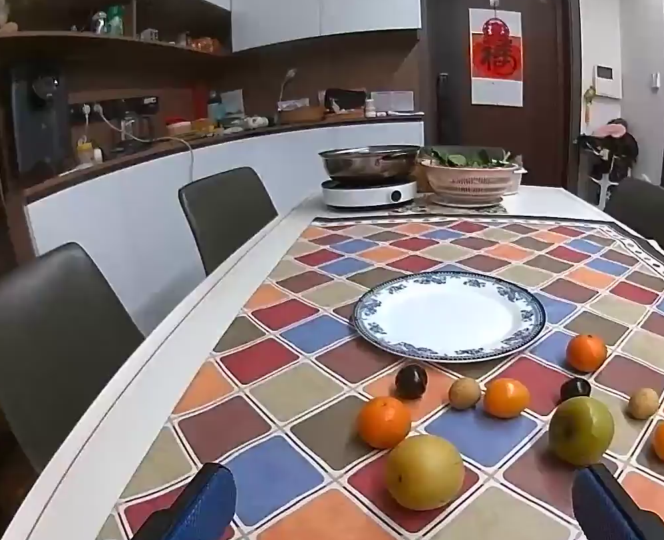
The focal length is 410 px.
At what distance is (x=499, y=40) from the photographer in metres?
2.15

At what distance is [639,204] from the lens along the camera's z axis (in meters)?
0.82

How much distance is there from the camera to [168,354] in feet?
1.50

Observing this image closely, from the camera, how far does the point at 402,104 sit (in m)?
2.22

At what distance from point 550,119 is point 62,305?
266.7 cm

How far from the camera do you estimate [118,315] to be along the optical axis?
84.3 centimetres

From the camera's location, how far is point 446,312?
0.46 metres

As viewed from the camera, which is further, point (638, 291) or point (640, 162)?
point (640, 162)

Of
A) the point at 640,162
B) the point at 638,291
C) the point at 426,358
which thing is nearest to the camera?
the point at 426,358

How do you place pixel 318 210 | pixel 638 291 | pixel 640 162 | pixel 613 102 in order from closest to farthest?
pixel 638 291
pixel 318 210
pixel 640 162
pixel 613 102

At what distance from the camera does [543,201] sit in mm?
1040

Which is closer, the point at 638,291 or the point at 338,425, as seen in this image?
the point at 338,425

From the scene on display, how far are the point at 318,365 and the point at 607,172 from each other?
7.339 ft

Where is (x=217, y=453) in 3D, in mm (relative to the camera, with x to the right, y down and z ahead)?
(-97, 140, 294)

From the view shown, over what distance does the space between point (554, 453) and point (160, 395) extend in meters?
0.37

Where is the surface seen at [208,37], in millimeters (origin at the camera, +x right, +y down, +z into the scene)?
(-746, -1345, 2001)

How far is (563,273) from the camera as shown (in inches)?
21.59

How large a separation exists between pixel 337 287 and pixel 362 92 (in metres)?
1.99

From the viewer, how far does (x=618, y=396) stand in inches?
11.11

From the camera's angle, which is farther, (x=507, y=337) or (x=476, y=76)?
(x=476, y=76)

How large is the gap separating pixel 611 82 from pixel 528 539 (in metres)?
2.69

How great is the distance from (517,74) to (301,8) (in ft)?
4.45

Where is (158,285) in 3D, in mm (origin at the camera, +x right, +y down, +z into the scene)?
(-585, 29, 1288)
